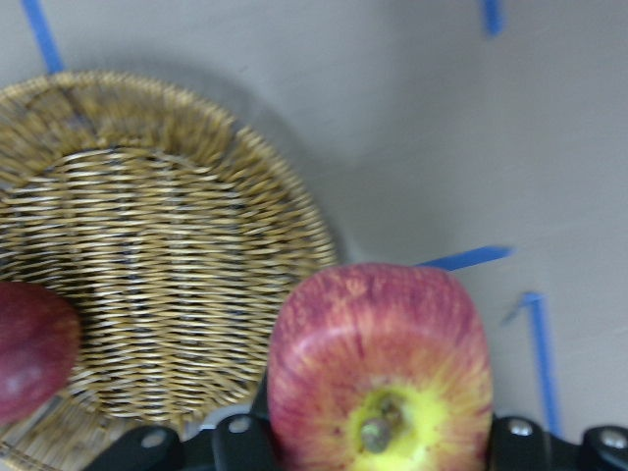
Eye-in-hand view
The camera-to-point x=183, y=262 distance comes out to 0.280m.
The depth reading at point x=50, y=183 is 0.268m.
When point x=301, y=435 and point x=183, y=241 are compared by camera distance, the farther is point x=183, y=241.
